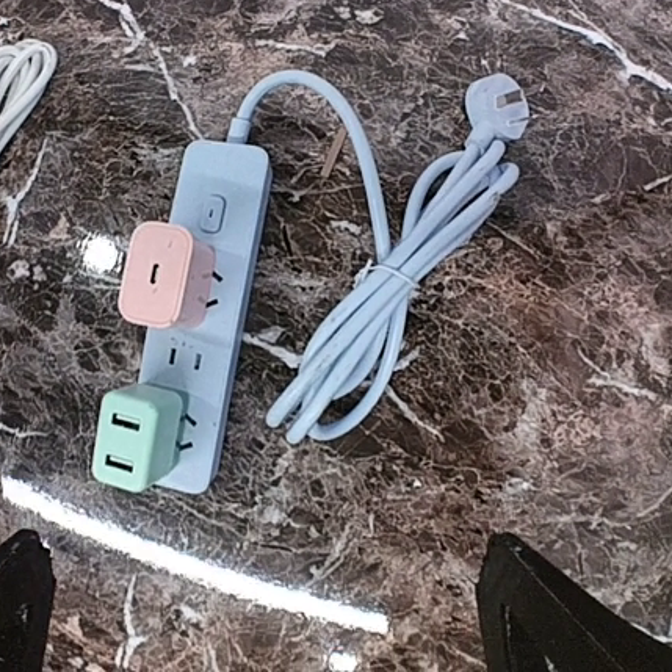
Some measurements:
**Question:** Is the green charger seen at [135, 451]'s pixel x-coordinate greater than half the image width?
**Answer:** no

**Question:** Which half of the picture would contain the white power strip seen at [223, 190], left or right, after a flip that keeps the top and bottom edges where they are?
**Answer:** right

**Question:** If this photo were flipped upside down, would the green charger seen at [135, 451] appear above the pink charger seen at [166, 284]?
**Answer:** yes

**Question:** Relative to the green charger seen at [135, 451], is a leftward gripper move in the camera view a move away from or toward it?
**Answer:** toward

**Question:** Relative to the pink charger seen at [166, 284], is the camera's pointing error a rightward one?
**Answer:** yes

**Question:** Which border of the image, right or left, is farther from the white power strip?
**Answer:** right

